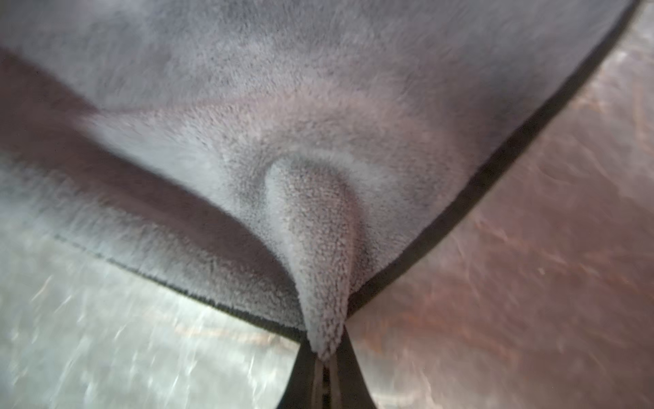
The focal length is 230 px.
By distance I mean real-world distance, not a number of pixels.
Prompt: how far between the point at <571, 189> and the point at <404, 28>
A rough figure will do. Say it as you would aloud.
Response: Ten centimetres.

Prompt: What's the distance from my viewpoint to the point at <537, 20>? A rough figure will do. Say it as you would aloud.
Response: Ten centimetres.

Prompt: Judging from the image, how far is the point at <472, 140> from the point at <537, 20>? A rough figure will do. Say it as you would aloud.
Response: Five centimetres.

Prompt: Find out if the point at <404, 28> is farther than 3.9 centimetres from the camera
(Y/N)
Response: Y.

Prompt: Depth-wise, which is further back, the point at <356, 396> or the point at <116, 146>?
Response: The point at <116, 146>.

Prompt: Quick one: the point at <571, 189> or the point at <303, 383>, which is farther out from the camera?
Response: The point at <571, 189>.

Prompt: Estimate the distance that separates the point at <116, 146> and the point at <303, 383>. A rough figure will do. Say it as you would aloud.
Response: Eleven centimetres.

